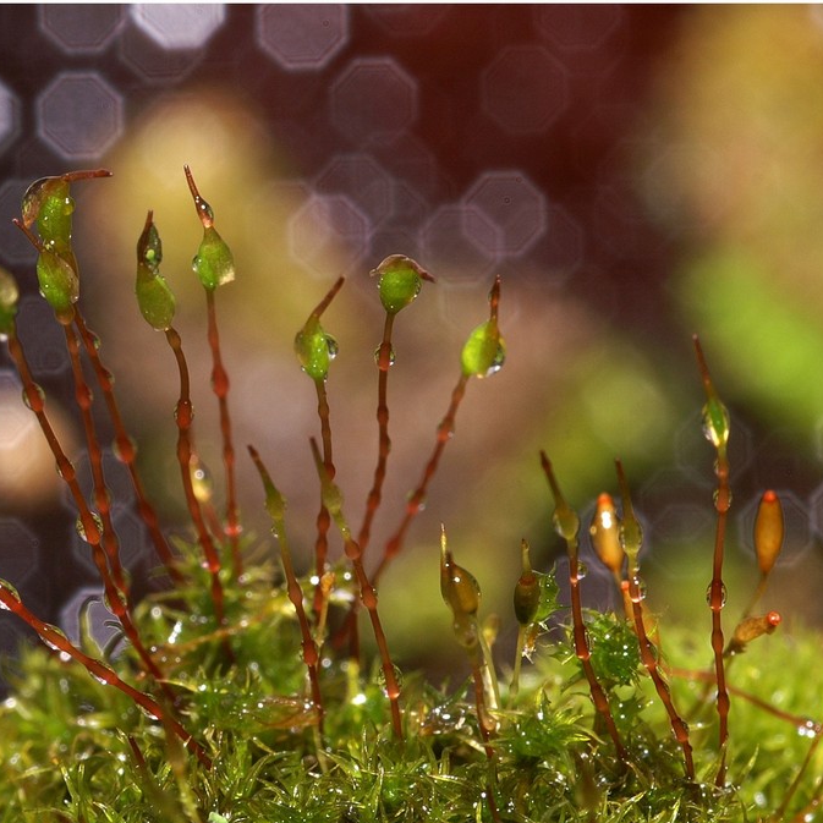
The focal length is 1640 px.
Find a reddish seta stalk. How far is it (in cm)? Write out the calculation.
Location: (718, 544)
Opposite edges: (696, 335), (722, 783)
Apparent size = √((722 - 696)² + (783 - 335)²) = 449 px
Physical size ≈ 1.0 cm
Distance from the camera = focal length · physical size / apparent size = 1640 · 1.0 / 449 = 3.7 cm
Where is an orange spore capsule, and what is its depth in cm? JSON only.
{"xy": [607, 535], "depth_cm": 3.7}
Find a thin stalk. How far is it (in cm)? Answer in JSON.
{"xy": [60, 456], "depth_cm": 3.7}
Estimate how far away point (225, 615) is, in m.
0.049
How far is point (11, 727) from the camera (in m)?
0.052
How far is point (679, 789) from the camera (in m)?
0.040
